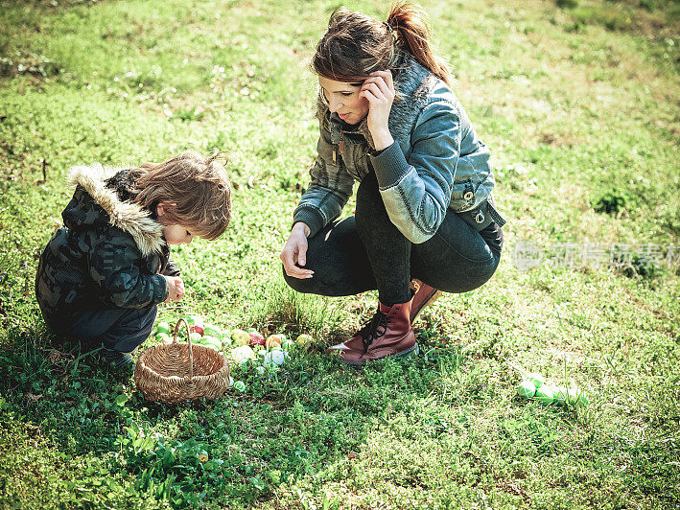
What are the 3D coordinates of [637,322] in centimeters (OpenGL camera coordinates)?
(183, -42, -396)

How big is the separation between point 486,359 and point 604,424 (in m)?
0.67

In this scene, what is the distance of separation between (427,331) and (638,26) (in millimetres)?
7807

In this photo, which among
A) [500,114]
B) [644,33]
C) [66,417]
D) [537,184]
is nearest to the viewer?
[66,417]

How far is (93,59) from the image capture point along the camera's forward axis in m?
5.77

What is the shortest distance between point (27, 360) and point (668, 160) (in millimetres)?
5610

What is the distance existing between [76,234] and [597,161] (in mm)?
4606

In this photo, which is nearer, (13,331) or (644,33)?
(13,331)

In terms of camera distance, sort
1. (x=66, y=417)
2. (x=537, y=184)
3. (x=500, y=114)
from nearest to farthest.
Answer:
(x=66, y=417)
(x=537, y=184)
(x=500, y=114)

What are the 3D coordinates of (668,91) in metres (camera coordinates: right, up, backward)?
(3.88, 1.93, -7.60)

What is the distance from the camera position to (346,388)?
317 cm

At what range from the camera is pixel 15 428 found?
8.39 feet

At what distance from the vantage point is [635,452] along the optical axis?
299 cm

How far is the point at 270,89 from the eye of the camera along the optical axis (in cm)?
580

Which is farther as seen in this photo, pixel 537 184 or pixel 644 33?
pixel 644 33

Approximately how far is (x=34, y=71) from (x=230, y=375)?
151 inches

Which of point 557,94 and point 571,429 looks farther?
point 557,94

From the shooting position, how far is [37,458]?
8.11 feet

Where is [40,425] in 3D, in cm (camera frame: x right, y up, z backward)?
(-121, -69, -262)

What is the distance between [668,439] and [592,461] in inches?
17.7

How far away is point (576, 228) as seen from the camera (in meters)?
4.80

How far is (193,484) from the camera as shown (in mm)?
2534

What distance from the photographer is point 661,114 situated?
7.00m
